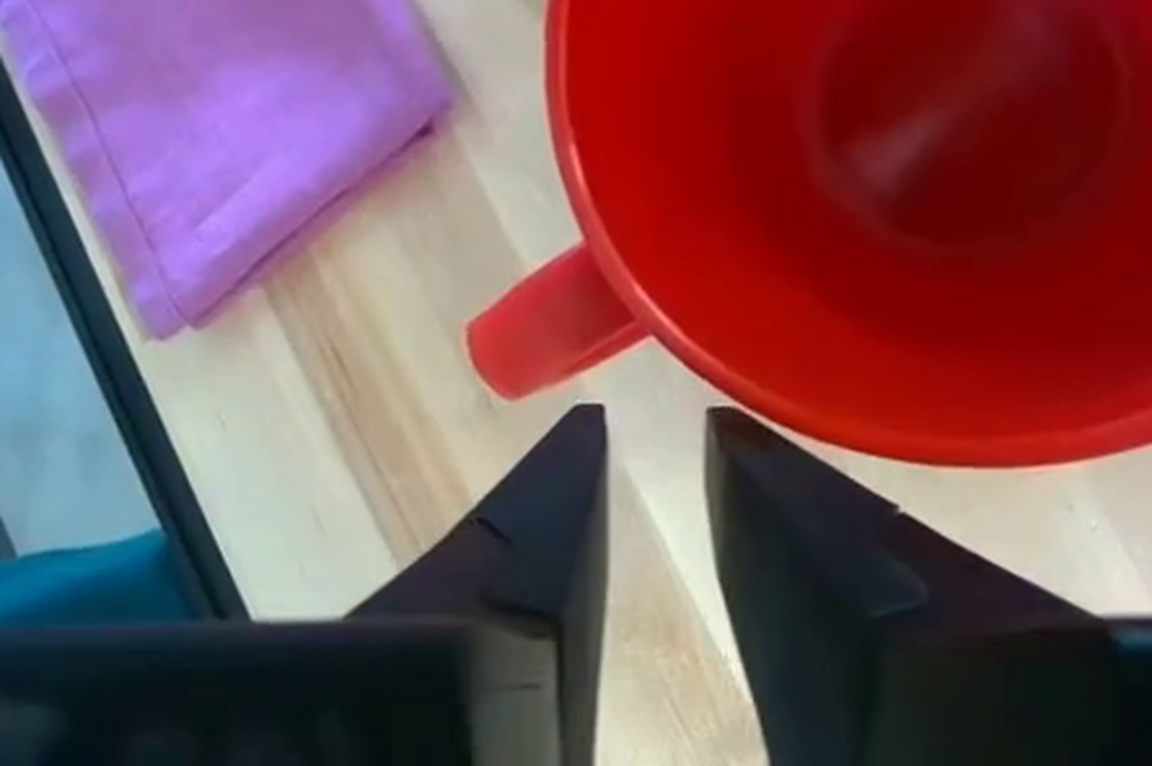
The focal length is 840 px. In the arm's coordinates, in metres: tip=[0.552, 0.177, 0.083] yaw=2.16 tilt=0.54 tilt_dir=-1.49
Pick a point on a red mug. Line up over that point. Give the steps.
Red mug: pixel (990, 84)
Where the gripper would land: (823, 359)
Gap right in the picture ≈ 0.031 m
Gap up in the picture ≈ 0.053 m
Picture right, in the arm's axes = (cos(yaw), sin(yaw)) = (cos(2.16), sin(2.16)) = (-0.556, 0.831)
Picture up, in the arm's axes = (-sin(yaw), cos(yaw)) = (-0.831, -0.556)
Move = gap right × picture right + gap up × picture up = 0.031 × (-0.556, 0.831) + 0.053 × (-0.831, -0.556) = (-0.061, -0.004) m
Goal = tip + move = (0.552, 0.177) + (-0.061, -0.004) = (0.491, 0.173) m
Length of the move = √((-0.061)² + (-0.004)²) = 0.061 m
Lined up before the move (within 0.02 m)? 0.061 ≥ 0.02, so no
